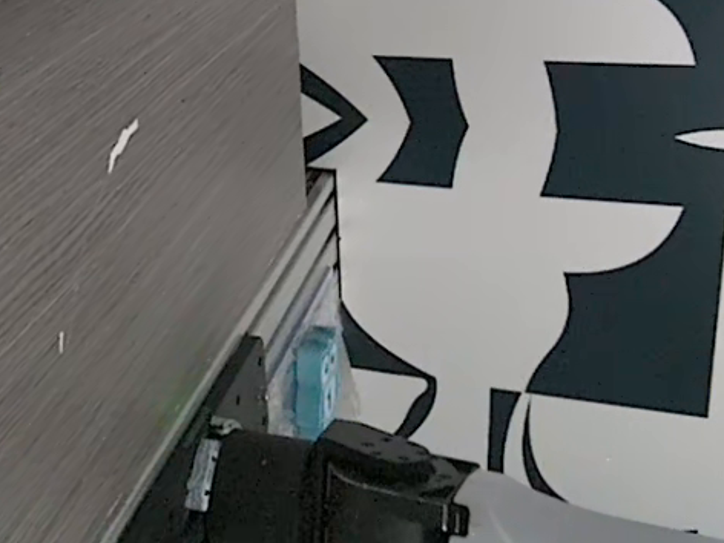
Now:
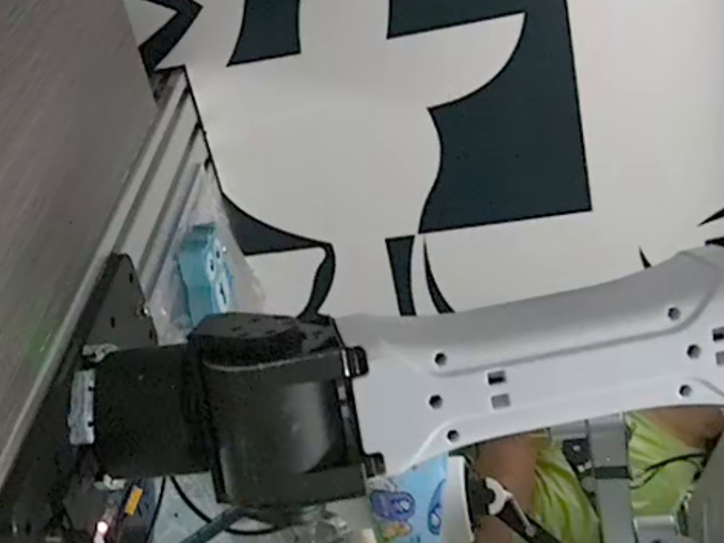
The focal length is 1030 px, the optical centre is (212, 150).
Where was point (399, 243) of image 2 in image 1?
[503, 396]
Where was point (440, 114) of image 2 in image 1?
[575, 282]
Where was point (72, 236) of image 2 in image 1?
[219, 309]
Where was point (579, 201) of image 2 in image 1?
[694, 406]
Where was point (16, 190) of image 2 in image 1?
[187, 254]
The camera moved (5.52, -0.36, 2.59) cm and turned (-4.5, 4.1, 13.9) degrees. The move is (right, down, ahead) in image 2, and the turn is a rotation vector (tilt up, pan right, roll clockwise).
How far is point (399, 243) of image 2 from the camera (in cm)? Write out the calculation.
Same point in image 1: (503, 396)
Lens distortion: small, but non-square pixels can throw off triangulation
Estimated depth ≈ 83.3 cm
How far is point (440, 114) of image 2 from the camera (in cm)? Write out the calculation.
Same point in image 1: (575, 282)
Lens distortion: small, but non-square pixels can throw off triangulation
Estimated depth ≈ 77.6 cm
